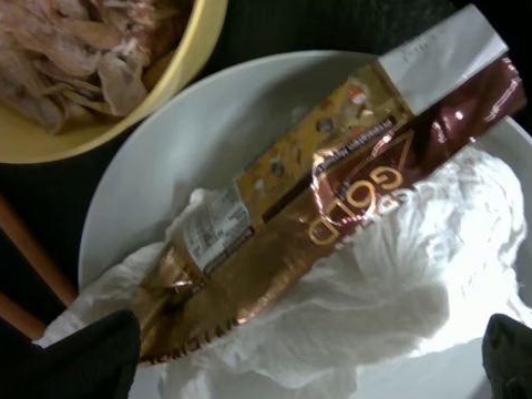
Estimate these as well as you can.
how far r the fingers from the yellow bowl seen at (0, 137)
[a] 6.5 cm
[b] 11.1 cm
[c] 19.1 cm
Answer: b
how far to the white plate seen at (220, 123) from the fingertips
[a] 7.4 cm
[b] 2.2 cm
[c] 1.2 cm
[d] 4.1 cm
Answer: a
